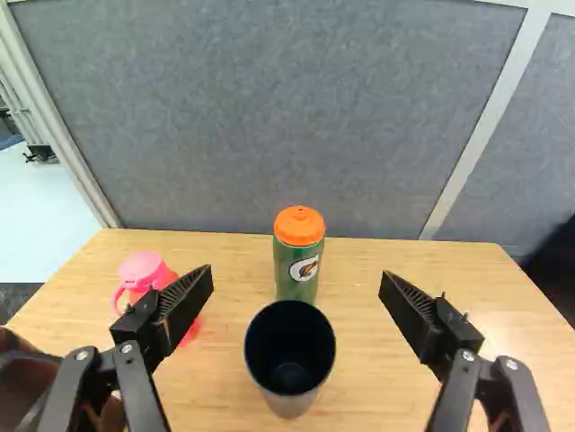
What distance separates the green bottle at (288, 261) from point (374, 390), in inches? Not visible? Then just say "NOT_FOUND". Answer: 9.2 inches
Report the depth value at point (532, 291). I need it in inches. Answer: 17.6 inches
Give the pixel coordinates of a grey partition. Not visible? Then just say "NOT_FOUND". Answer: (270, 118)
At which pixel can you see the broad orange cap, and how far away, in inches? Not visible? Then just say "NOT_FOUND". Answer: (299, 226), 10.9 inches
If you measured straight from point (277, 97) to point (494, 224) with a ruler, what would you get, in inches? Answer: 25.1 inches
